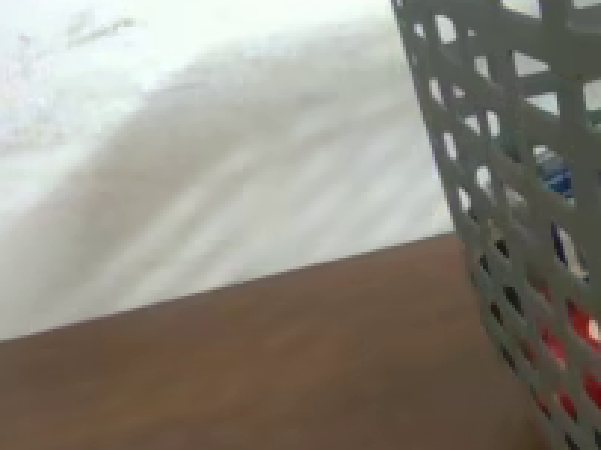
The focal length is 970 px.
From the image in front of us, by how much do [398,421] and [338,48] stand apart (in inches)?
9.54

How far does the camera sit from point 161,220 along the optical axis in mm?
618

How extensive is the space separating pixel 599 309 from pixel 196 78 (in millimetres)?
390

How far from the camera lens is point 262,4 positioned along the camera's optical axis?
1.896ft

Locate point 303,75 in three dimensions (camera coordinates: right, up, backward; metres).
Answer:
(0.004, 0.087, -0.593)

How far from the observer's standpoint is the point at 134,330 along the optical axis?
60.7 centimetres

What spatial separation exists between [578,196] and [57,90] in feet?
1.362

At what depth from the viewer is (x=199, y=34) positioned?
0.580m

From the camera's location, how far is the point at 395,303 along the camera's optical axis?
561 millimetres

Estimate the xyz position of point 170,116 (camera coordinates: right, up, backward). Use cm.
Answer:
(-7.4, 6.2, -59.5)

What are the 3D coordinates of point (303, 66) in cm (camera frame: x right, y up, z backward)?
(0.4, 9.2, -59.1)

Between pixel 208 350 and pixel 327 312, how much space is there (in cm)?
7.2

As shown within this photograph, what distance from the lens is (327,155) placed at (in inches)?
24.08

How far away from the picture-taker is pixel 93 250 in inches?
24.41

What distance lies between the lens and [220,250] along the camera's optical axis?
627 millimetres

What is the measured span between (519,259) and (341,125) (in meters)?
0.312

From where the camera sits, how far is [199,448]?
0.468 meters
